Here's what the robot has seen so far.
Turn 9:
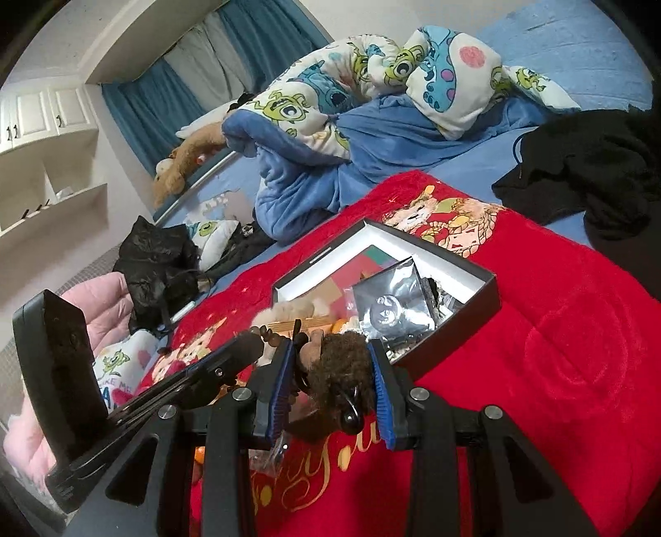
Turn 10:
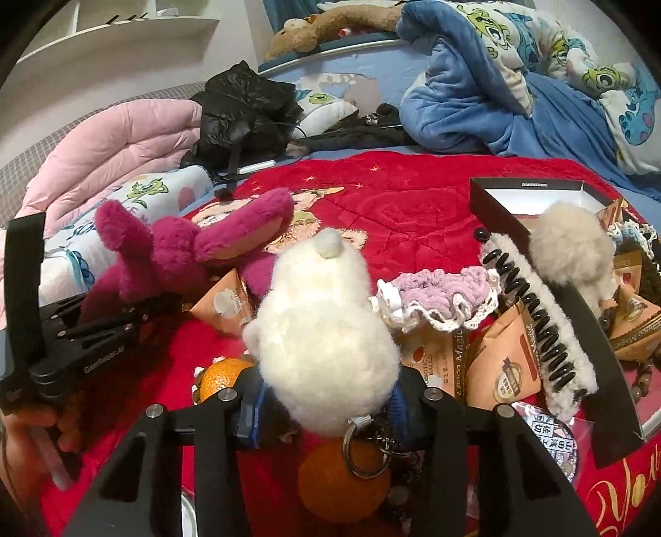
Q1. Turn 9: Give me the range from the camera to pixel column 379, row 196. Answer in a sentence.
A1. Pixel column 379, row 196 appears at a camera distance of 24.2 in.

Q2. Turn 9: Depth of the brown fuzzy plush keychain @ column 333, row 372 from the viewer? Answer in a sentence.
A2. Looking through the camera, the brown fuzzy plush keychain @ column 333, row 372 is about 4.0 in away.

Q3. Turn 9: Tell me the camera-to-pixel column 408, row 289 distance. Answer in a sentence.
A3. Looking through the camera, pixel column 408, row 289 is about 8.0 in away.

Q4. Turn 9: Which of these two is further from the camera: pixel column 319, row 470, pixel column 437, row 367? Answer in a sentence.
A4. Seen from the camera, of pixel column 319, row 470 and pixel column 437, row 367 the further one is pixel column 437, row 367.

